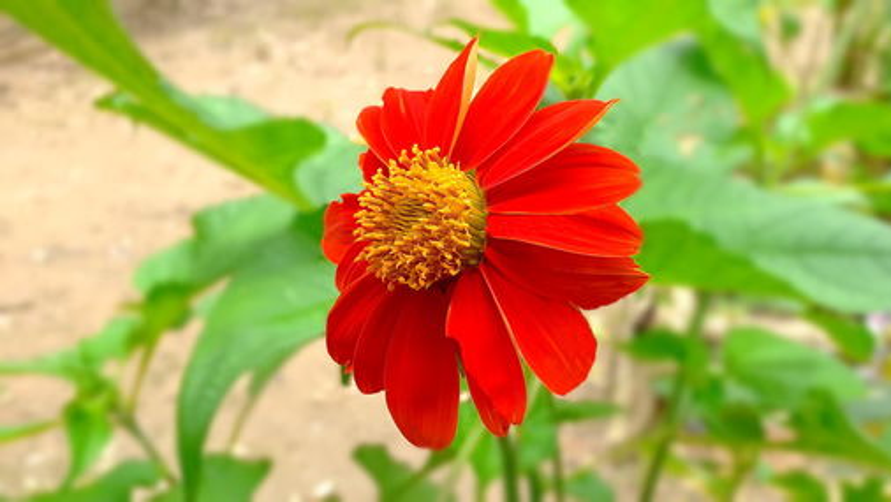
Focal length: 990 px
Determine the physical width of the red flower. Give it in inches. Number only.
Answer: 2.7
Check whether the width of the flower disc florets is under 1.7 in. (yes/no)
Answer: yes
What is the depth value of the red petal located at (566, 273) in inches? Number only.
Answer: 6.3
How long is the red petal located at (566, 273) please in inches? Number only.
Answer: 1.0
